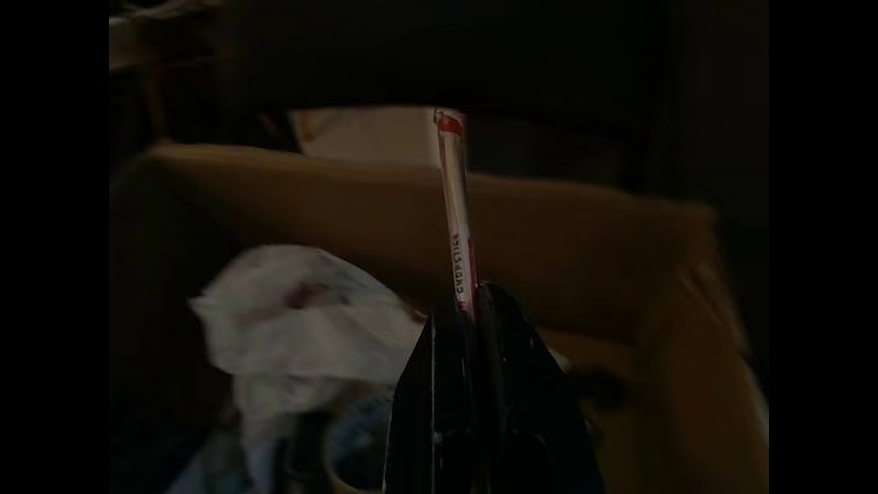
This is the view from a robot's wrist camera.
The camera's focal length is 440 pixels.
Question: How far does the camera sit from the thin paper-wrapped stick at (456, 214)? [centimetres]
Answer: 9.7 centimetres

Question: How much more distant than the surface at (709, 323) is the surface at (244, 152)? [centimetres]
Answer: 9.9 centimetres

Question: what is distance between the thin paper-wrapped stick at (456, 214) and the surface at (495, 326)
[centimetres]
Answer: 2.8 centimetres

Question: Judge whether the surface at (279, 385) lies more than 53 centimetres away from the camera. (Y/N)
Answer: N

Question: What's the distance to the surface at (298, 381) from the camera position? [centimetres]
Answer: 30.2 centimetres

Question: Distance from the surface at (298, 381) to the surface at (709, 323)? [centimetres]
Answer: 26.3 centimetres

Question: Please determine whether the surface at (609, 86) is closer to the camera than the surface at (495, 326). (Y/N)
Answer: N

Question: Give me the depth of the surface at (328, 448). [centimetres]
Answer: 27.3 centimetres

